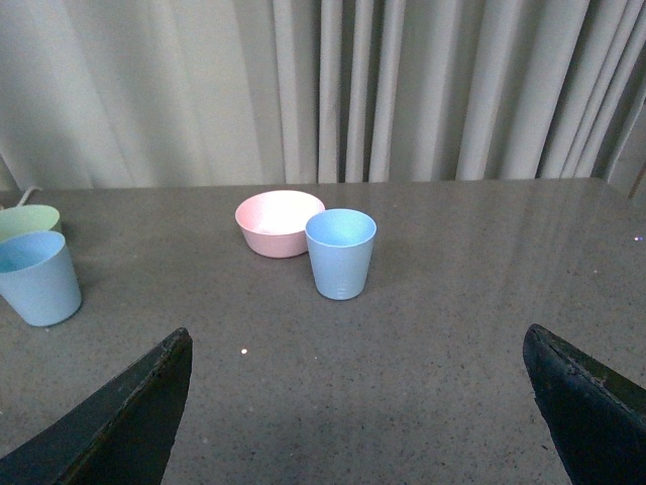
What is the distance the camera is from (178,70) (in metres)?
0.617

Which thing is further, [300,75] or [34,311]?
[300,75]

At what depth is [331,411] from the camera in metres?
0.340

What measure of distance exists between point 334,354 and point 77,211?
508 millimetres

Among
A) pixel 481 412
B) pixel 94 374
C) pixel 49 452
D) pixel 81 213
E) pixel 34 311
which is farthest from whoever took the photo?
pixel 81 213

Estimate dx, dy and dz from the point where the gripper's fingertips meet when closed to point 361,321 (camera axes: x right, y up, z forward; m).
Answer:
(0.033, -0.057, 0.329)

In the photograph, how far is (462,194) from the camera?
0.682m

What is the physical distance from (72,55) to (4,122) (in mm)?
188

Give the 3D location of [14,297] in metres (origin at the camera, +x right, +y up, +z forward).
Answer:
(-0.310, -0.051, 0.400)

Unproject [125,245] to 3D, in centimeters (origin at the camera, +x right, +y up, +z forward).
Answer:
(-27.7, 0.3, 56.2)

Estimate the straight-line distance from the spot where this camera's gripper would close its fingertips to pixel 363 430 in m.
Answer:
0.259

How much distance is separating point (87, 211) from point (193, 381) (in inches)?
16.65

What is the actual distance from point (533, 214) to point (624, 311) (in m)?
0.221

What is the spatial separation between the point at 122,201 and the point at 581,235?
717mm

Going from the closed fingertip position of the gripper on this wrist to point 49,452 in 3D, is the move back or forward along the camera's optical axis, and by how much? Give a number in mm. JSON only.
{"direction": "back", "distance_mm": 39}

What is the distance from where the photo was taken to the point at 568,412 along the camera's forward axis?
0.083 metres

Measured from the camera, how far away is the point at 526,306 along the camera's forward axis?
1.460 feet

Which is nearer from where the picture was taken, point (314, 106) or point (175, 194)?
point (314, 106)

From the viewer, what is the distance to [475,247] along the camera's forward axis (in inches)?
21.55

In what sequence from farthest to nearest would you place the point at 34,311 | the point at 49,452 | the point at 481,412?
the point at 34,311
the point at 481,412
the point at 49,452

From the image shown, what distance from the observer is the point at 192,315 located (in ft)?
1.446

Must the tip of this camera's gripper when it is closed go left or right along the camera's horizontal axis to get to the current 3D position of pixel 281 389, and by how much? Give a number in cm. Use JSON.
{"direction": "left", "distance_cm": 4.6}

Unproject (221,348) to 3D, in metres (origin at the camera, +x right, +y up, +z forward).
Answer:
(-0.102, -0.101, 0.401)

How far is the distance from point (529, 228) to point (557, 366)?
0.560 m

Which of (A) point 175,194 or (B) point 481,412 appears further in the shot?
(A) point 175,194

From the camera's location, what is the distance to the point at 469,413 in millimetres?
336

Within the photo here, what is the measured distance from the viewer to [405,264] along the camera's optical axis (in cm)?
51.5
